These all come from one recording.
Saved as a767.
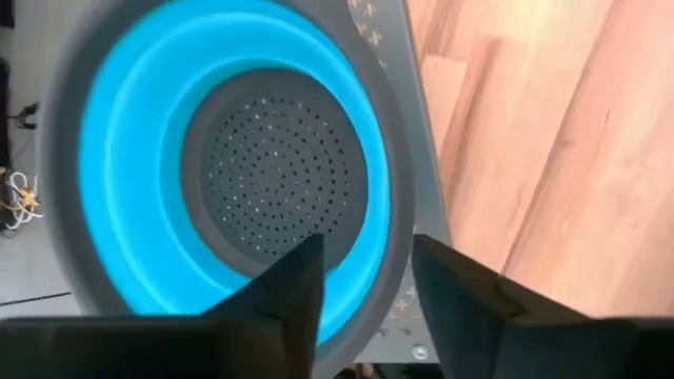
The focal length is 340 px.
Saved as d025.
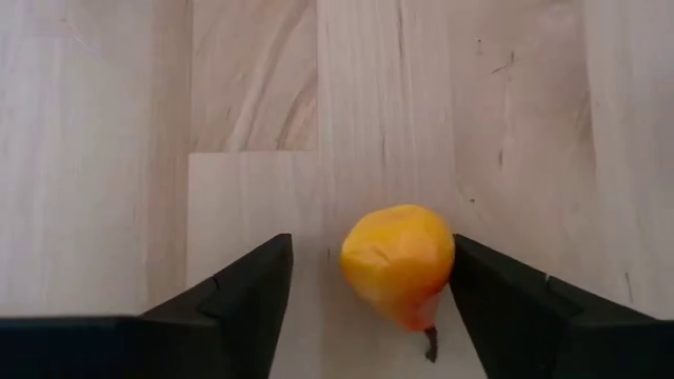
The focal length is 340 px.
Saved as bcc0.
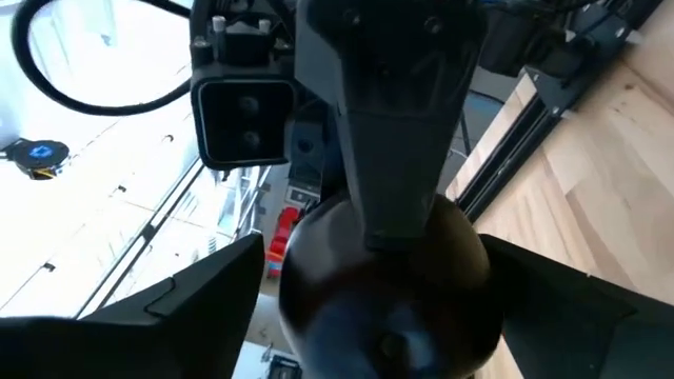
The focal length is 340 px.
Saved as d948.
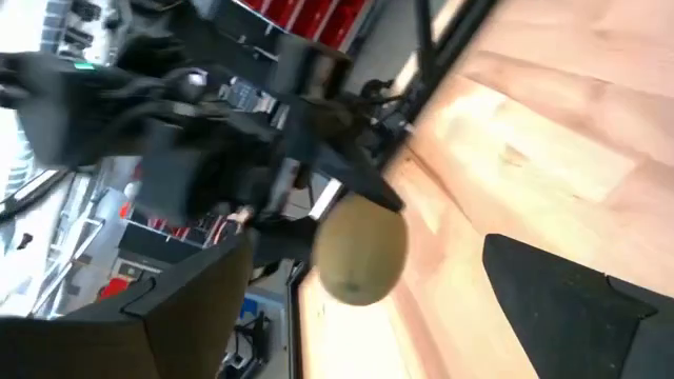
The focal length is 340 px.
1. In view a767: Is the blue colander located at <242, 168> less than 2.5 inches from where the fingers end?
No.
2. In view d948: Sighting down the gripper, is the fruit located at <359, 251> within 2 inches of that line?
Yes.
